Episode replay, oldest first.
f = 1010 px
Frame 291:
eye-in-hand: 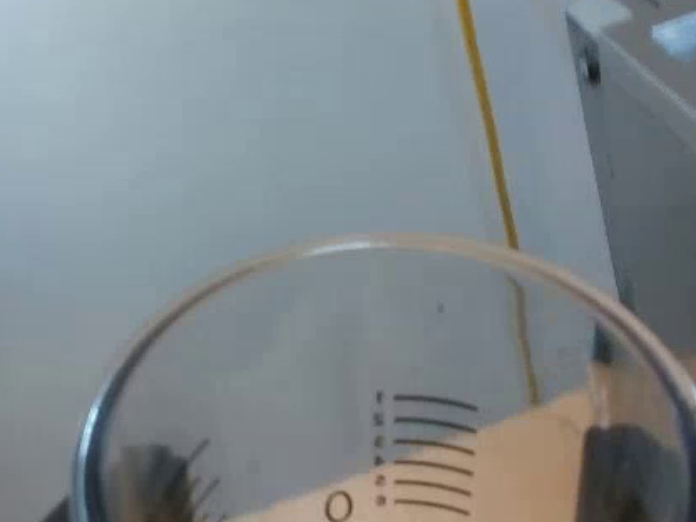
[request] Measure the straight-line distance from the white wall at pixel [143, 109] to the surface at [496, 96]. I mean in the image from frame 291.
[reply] The surface at [496, 96] lies at a distance from the white wall at pixel [143, 109] of about 34.7 centimeters.
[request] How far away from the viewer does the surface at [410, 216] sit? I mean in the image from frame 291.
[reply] From where the picture was taken, the surface at [410, 216] is about 107.7 centimeters away.
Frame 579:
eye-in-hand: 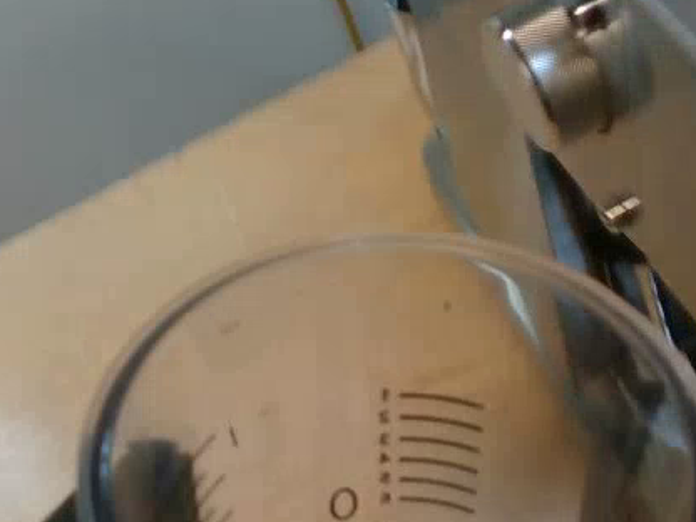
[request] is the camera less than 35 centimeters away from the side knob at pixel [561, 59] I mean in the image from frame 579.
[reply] Yes
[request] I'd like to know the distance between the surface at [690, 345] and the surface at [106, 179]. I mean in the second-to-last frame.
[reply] The direct distance between the surface at [690, 345] and the surface at [106, 179] works out to 75.3 centimeters.
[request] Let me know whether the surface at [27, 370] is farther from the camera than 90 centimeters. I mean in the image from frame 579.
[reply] No
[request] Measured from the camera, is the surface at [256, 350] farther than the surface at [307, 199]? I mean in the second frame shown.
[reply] No
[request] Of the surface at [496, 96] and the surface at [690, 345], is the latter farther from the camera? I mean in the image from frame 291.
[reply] No
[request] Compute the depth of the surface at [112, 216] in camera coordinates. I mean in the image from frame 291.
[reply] The surface at [112, 216] has a depth from the camera of 101.6 centimeters.
